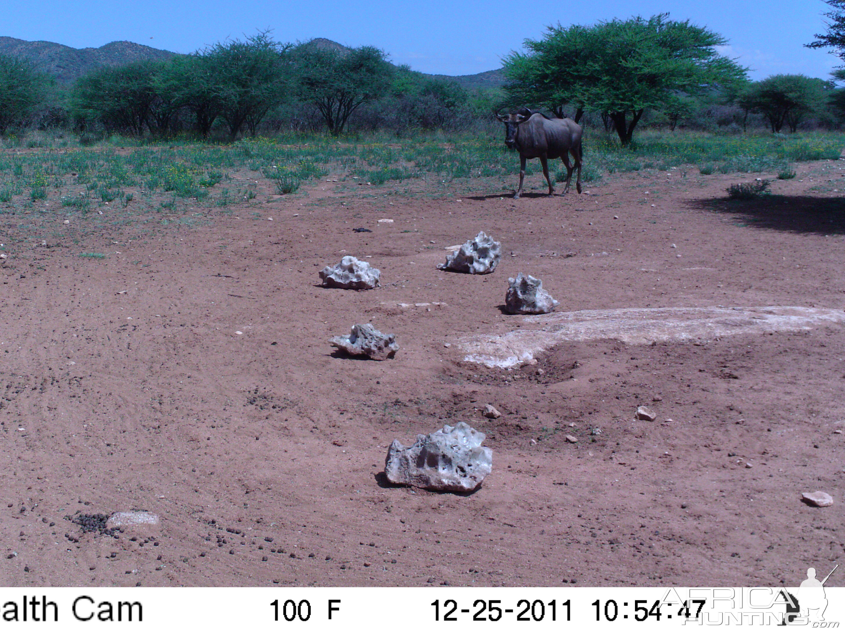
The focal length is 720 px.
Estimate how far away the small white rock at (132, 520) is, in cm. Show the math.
Edge pixels: (106, 522), (158, 516)
True span ≈ 23.8 cm
Span in the image = sqrt((158 - 106)^2 + (522 - 516)^2) = 52 px
Depth = focal length * true span / span in the image = 720 * 23.8 / 52 = 329.5 cm
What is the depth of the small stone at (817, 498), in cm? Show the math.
Edge pixels: (801, 498), (833, 498)
True span ≈ 13.7 cm
Span in the image = 833 - 801 = 32 px
Depth = focal length * true span / span in the image = 720 * 13.7 / 32 = 308.2 cm
